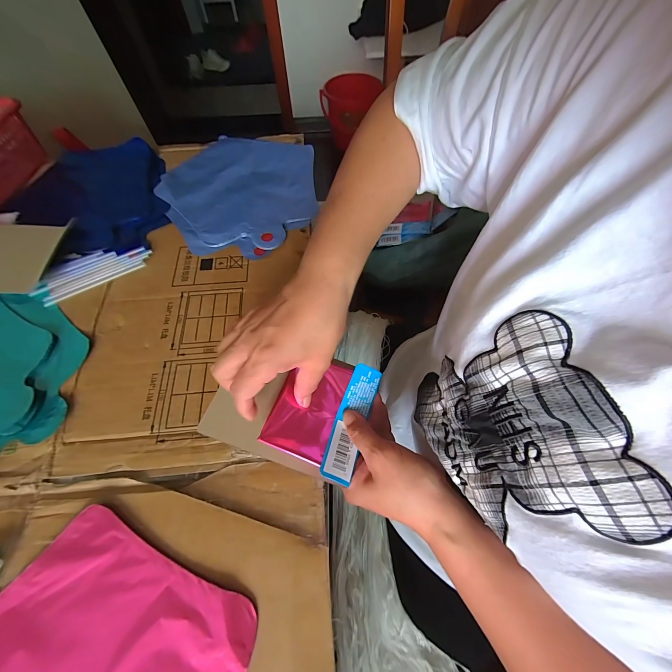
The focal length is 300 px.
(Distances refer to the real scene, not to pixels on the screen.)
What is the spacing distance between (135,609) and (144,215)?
43.7 cm

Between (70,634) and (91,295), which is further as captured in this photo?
(91,295)

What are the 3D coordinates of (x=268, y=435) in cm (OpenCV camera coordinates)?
(-5.9, 8.8, 26.3)

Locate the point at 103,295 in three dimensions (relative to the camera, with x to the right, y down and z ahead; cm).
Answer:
(-27.6, -4.8, 35.4)

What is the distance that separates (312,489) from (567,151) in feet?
0.962

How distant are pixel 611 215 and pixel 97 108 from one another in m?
1.679

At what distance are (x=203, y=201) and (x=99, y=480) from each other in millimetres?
361

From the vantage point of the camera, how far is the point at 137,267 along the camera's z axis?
14.46 inches

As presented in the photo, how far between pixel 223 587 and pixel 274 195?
0.448 metres

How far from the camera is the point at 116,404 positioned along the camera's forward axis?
0.962 ft

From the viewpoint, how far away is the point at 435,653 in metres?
0.334

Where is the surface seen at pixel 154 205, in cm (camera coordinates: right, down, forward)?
(-25.9, -18.7, 42.6)

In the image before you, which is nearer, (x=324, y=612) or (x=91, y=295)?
(x=324, y=612)

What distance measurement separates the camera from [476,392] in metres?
0.191

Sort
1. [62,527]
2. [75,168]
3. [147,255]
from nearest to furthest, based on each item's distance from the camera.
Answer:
[62,527]
[147,255]
[75,168]

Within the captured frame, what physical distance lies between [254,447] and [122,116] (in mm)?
1580

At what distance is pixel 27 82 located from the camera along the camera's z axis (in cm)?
102.5

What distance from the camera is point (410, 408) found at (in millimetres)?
379

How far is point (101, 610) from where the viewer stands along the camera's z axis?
8.58 inches

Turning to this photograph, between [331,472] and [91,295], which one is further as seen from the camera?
[91,295]

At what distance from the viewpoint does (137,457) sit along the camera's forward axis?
0.888 feet

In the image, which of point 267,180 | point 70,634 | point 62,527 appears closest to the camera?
point 70,634

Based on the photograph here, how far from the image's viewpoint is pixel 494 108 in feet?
0.640
